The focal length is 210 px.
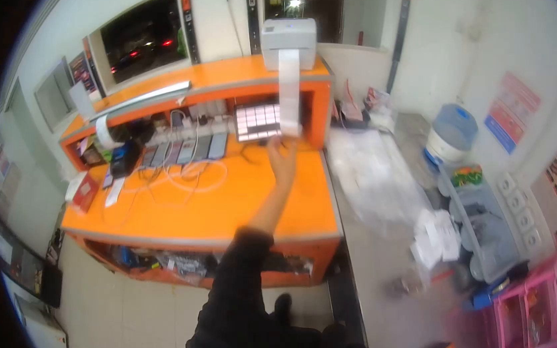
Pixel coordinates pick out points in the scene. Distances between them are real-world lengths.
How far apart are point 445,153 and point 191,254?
59.36 inches

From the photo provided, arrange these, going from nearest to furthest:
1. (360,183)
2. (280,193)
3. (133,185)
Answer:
(280,193) → (360,183) → (133,185)

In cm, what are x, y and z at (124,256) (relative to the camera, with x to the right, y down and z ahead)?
(-127.7, 64.0, 120.8)

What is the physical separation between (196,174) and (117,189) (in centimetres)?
45.9

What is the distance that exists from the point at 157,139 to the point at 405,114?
1.29 metres

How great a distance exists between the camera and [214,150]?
85.5cm

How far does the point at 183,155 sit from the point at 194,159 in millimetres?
71

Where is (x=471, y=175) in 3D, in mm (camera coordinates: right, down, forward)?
(755, -2, 536)

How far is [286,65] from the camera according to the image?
57.1cm

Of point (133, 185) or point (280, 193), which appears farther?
point (133, 185)

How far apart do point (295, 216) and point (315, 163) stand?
9.12 inches

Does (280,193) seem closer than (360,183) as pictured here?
Yes

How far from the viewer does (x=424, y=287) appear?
1.170ft

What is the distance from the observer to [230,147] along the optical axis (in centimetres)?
86.0

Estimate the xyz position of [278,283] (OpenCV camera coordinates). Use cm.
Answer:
(-1.7, 68.6, 115.5)

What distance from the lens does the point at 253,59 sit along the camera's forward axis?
2.699ft

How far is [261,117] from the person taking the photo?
2.642 feet

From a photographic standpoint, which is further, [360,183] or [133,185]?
[133,185]

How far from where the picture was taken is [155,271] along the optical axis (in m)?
1.21

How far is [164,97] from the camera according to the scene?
2.039 feet

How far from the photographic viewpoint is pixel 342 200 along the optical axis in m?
0.66

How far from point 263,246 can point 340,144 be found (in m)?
0.57

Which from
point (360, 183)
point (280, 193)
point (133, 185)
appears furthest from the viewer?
point (133, 185)
